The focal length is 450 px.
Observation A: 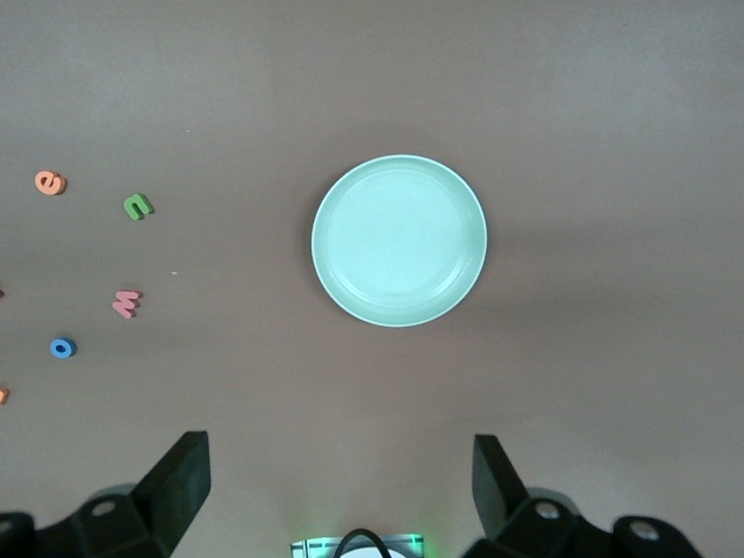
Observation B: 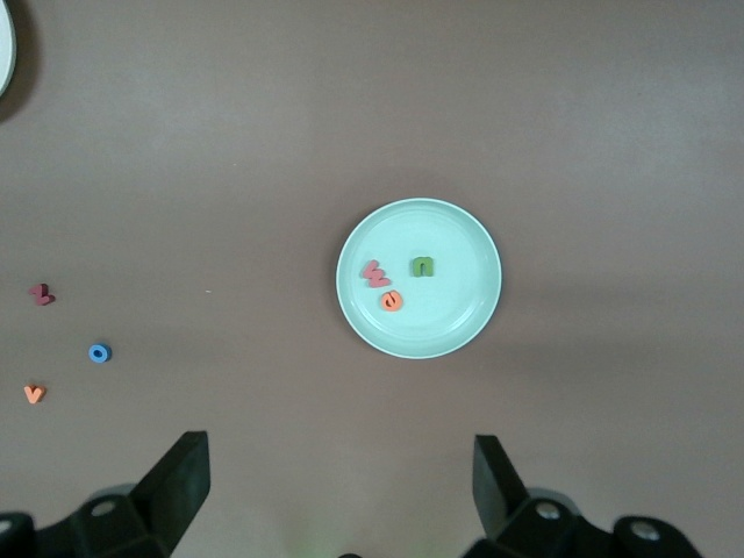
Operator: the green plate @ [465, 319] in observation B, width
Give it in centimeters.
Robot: 19.8
